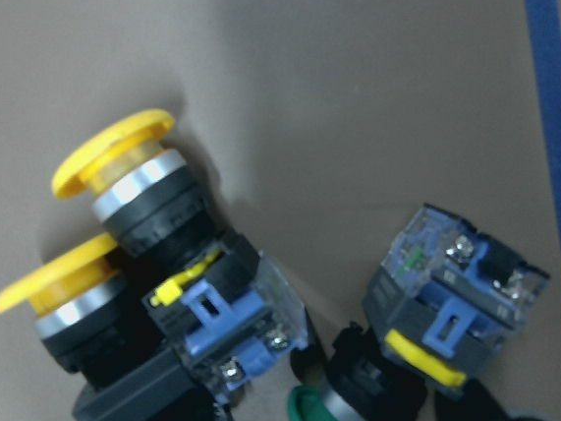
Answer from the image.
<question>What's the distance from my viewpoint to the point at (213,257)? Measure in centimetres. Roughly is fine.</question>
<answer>13</answer>
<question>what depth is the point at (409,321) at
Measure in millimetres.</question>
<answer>125</answer>
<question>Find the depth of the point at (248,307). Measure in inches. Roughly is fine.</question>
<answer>5</answer>
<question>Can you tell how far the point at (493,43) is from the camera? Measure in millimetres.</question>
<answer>150</answer>
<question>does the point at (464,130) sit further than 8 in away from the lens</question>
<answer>No</answer>
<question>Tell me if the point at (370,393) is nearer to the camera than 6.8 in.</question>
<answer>Yes</answer>
